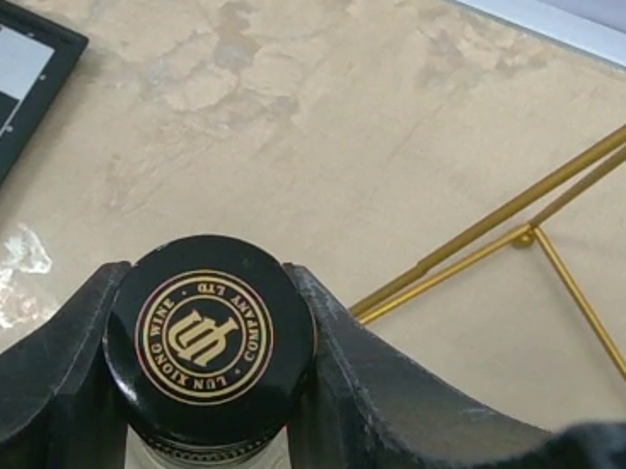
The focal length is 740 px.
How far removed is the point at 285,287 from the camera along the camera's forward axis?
0.106 meters

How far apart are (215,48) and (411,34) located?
11.7 centimetres

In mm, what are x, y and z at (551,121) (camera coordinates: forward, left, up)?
(437, -133, 64)

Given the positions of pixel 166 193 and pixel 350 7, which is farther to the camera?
pixel 350 7

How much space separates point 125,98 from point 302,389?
35.1 cm

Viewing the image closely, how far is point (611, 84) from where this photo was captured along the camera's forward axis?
44.5cm

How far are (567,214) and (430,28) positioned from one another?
0.132 metres

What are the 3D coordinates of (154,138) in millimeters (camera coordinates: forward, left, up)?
(418, 92, 55)

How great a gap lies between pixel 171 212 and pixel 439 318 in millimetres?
155

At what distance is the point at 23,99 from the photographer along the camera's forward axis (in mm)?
398

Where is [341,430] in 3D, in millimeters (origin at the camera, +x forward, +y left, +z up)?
(90, -3, -23)

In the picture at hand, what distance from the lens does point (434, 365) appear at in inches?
15.67

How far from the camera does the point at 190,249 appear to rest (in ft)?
0.344

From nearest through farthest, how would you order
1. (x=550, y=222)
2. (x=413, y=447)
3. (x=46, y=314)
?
(x=413, y=447), (x=46, y=314), (x=550, y=222)

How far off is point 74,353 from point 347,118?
34.9 centimetres

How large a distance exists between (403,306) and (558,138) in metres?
0.132

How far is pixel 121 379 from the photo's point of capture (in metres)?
0.098

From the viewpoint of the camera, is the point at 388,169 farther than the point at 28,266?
Yes

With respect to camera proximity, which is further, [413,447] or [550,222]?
[550,222]

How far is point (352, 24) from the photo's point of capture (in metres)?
0.445

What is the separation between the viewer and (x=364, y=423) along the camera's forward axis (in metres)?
0.081

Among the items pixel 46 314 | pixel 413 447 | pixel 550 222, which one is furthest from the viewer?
pixel 550 222

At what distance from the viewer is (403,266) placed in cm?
41.0
